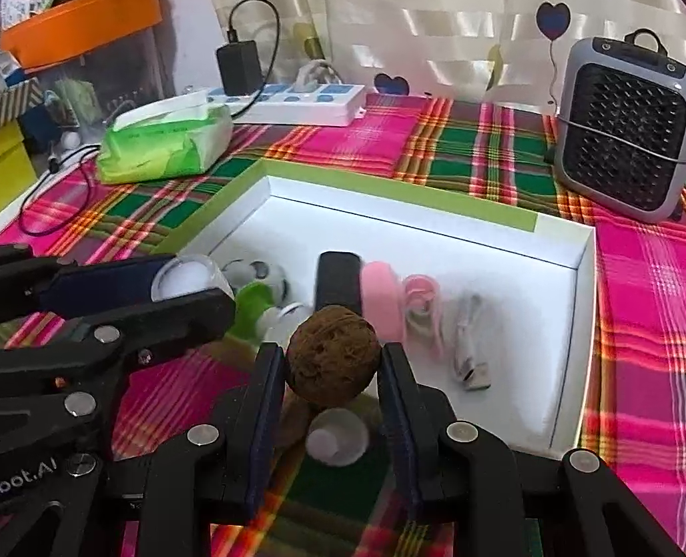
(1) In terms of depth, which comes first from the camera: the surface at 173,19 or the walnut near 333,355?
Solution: walnut near 333,355
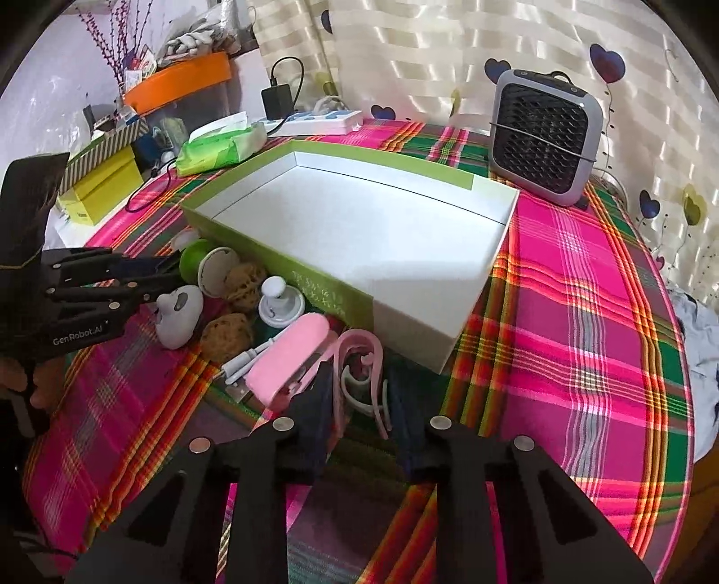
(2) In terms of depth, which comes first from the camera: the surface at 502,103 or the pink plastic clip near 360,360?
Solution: pink plastic clip near 360,360
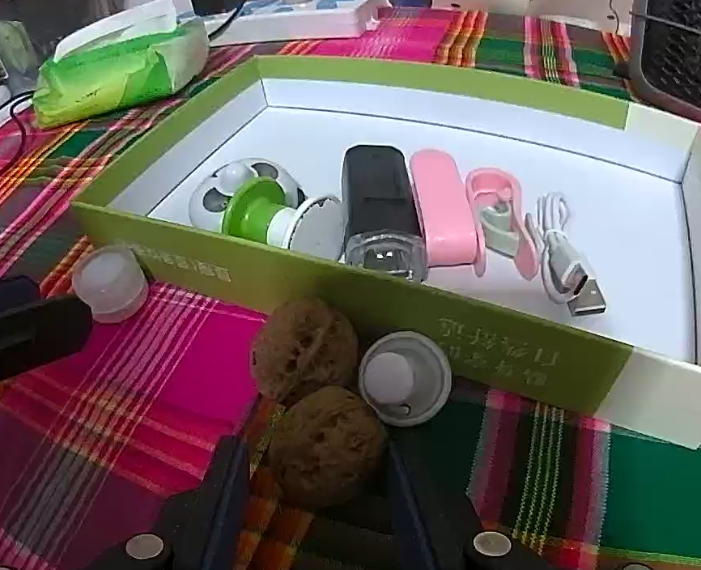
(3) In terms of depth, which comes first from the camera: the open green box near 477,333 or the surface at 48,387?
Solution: open green box near 477,333
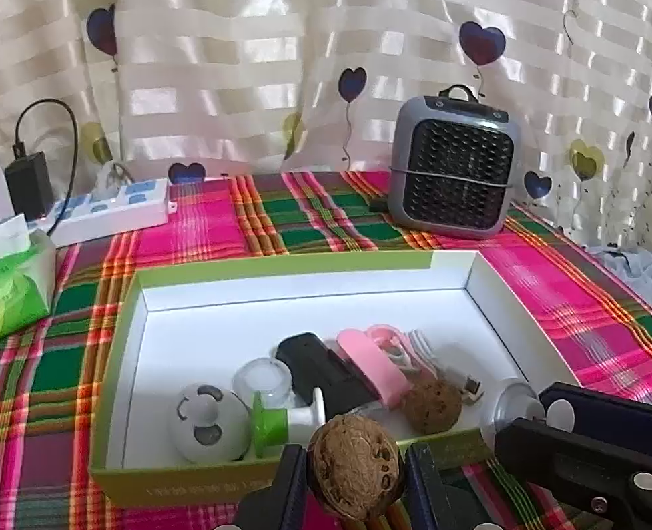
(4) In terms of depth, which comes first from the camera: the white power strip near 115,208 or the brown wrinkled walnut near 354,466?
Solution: brown wrinkled walnut
